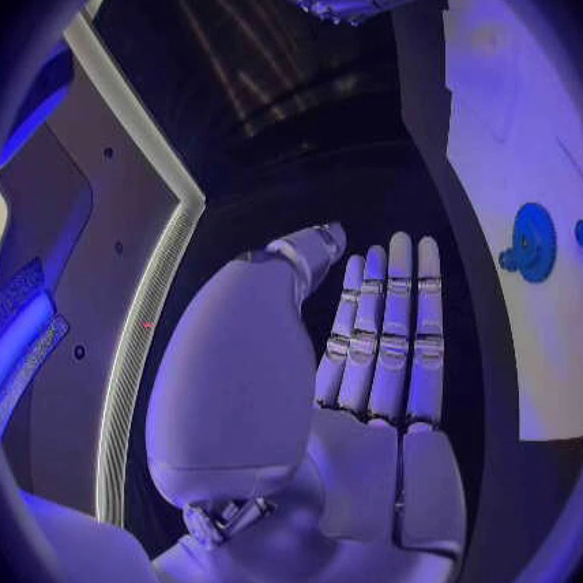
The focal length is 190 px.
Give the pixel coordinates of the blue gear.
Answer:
(531, 240)

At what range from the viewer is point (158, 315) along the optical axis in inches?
48.39

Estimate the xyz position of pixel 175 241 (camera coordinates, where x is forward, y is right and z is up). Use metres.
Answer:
(1.395, -1.000, 0.348)

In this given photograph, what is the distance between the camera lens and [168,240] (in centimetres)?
134.2

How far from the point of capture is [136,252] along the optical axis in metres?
1.135

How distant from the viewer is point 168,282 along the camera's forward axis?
4.331 ft

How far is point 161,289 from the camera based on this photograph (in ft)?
4.160

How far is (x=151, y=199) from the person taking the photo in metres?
1.218

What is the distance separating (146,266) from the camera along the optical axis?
1.210m

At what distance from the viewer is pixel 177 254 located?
4.628 ft

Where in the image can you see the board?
(515, 136)
